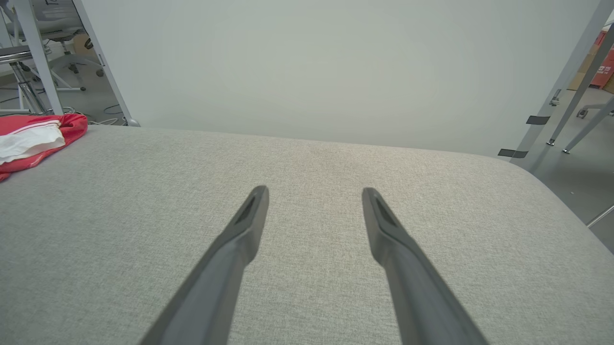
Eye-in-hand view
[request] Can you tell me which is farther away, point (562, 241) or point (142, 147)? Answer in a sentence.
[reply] Measured from the camera, the farther of point (562, 241) and point (142, 147) is point (142, 147).
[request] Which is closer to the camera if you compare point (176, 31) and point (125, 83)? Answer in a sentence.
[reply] Of point (176, 31) and point (125, 83), the shallower in depth is point (176, 31).
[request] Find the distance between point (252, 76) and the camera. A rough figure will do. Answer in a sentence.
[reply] Looking through the camera, point (252, 76) is about 0.62 m away.
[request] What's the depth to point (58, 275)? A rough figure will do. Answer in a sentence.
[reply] Point (58, 275) has a depth from the camera of 0.22 m.
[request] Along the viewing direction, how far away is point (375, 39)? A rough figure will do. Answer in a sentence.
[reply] In camera coordinates, point (375, 39) has a depth of 0.51 m.
